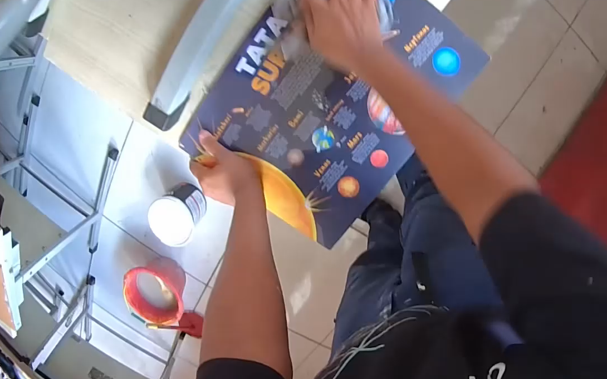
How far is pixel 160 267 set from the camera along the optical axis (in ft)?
4.35

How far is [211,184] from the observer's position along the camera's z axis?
1.649 feet

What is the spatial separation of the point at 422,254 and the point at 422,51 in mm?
353

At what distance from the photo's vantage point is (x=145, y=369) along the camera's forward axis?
5.239ft

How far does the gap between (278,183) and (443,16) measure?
351 mm

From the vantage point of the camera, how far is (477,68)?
17.13 inches

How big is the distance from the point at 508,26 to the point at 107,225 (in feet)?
10.29

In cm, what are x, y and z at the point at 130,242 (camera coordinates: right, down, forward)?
(-78.7, 22.9, 139.0)

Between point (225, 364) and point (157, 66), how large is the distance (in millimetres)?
443

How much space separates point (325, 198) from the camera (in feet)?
1.76

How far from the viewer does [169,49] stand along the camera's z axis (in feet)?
1.59

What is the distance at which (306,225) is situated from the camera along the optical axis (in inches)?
21.41

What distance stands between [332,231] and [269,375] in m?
0.29

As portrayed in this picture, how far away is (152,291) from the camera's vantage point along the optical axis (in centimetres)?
132.6

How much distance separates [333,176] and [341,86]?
0.447 ft

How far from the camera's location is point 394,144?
490 mm

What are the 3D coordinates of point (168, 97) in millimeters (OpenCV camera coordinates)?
(-196, -131, 454)

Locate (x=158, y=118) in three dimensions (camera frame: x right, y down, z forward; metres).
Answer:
(-0.215, -0.103, 0.462)
